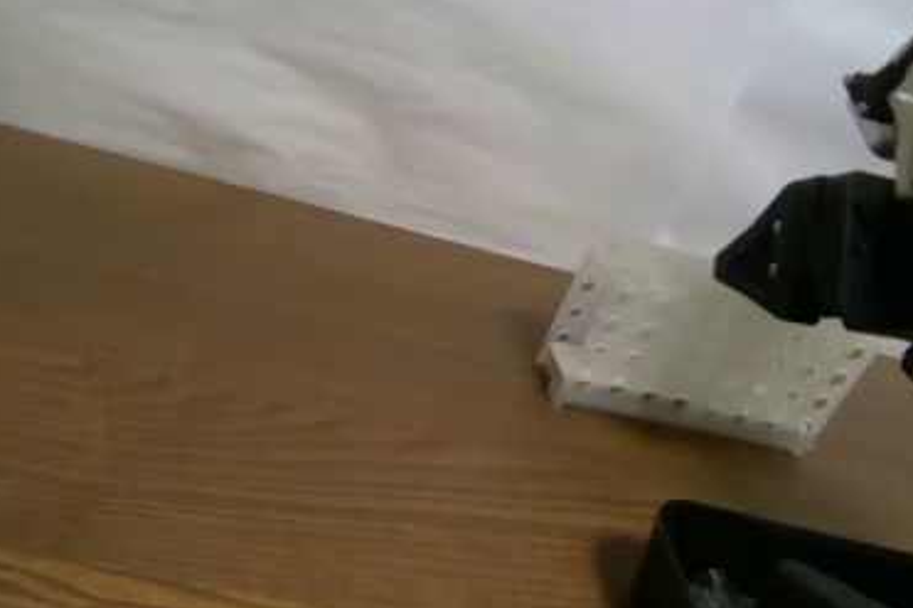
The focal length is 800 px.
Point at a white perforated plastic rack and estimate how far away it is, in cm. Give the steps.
Location: (665, 350)
Opposite edges: (557, 316), (859, 376)
Apparent span = √((859 - 557)² + (376 - 316)²) = 308 px
True span ≈ 18.8 cm
Distance = focal length × true span / apparent span = 800 × 18.8 / 308 = 48.8 cm
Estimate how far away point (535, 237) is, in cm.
65.3
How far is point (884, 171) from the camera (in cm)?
61.8
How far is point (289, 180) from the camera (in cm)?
63.1
